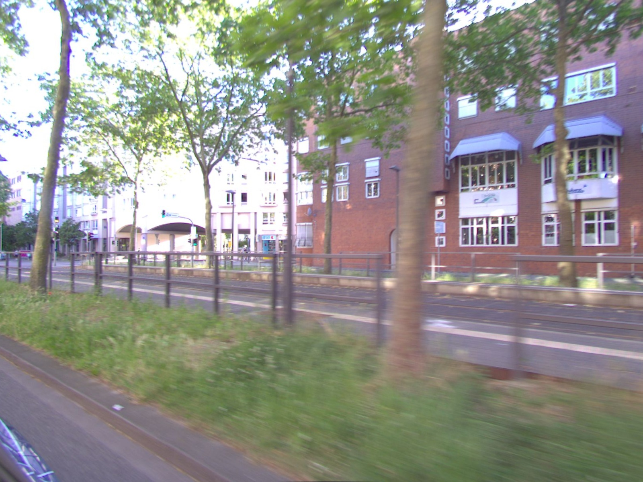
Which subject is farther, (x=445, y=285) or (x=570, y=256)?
(x=445, y=285)

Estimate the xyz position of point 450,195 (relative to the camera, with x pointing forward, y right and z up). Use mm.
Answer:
(29640, 9621, 3275)

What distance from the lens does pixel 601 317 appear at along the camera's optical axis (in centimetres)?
810

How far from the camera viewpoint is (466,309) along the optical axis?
911 centimetres

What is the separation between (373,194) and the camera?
34.2 m

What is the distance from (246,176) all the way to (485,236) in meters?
36.0

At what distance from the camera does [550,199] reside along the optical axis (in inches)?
980

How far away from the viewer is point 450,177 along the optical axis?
1166 inches

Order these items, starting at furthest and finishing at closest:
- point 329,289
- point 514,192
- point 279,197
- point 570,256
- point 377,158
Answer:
point 279,197 > point 377,158 > point 514,192 > point 329,289 > point 570,256

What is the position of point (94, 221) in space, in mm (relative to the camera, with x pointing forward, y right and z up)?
(68104, -37959, 3092)

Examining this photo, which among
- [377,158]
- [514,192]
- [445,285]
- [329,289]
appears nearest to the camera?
[445,285]

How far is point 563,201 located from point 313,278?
59.9 feet

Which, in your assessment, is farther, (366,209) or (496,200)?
(366,209)

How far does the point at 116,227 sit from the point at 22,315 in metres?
62.2

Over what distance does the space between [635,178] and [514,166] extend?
29.3ft

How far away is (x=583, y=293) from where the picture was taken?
33.4 ft

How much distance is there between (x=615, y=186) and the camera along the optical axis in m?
23.1

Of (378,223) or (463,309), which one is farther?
(378,223)

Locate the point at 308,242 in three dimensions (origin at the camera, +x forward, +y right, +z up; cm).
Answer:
(3881, -130, -11)

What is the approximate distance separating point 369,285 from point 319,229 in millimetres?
23871

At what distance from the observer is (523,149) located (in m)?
26.5

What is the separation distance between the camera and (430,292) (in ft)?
42.2

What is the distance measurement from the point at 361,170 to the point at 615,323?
94.3ft
